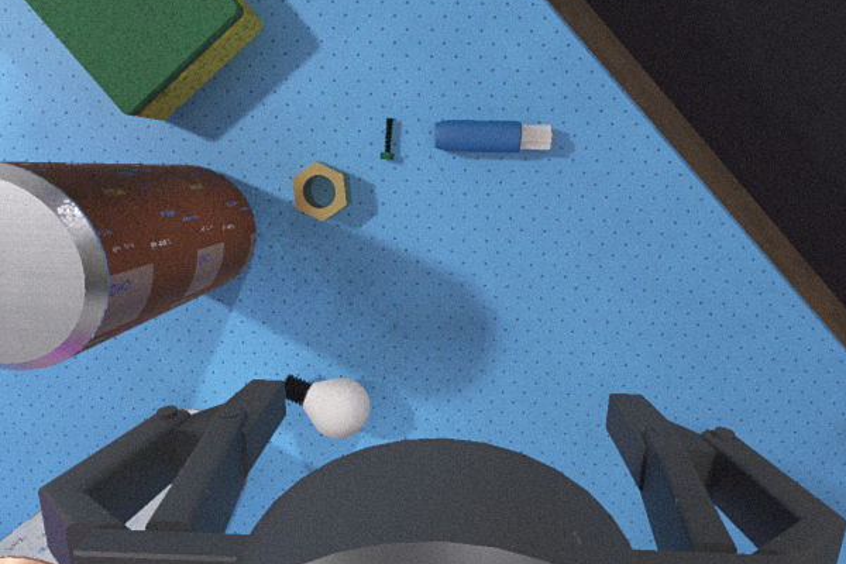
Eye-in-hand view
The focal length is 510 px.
What's the approach-axis offset to the nut from the fingertips (centimeters)?
12 centimeters.
In the wrist image, what vertical offset does the sponge have from the end effector's pointing axis (centimeters)?
13 centimeters up.
Give me the fingertip distance to the bolt. Use centimeters.
15 centimeters.
Across and up/down, how far is the plug from where the TCP is pointing (centimeters)?
2 centimeters to the right, 8 centimeters up.
Relative to the gripper, where exactly is the can near <109, 250>: left/right, above/below, ahead/behind (centimeters)?
11 centimeters to the left, 4 centimeters up, 2 centimeters forward.
